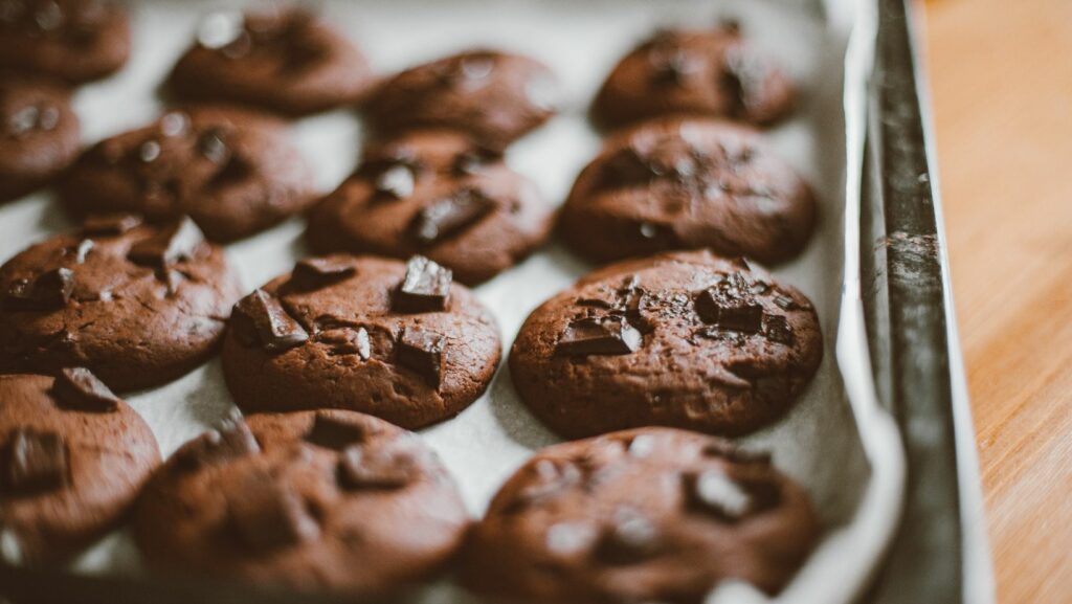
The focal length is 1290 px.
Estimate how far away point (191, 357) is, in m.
0.33
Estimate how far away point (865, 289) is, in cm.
30.6
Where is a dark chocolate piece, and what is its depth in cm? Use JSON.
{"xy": [450, 215], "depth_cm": 36.2}
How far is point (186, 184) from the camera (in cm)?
38.2
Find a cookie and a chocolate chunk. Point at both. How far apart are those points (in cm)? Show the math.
Cookie: pixel (305, 505), depth ≈ 27.0 cm
Chocolate chunk: pixel (269, 514), depth ≈ 26.5 cm
Difference in the image plane ≈ 0.6 cm
Depth difference = 27.0 - 26.5 = 0.5 cm
Total distance = √(difference in the image plane² + depth difference²) = √(0.6² + 0.5²) = 0.8 cm
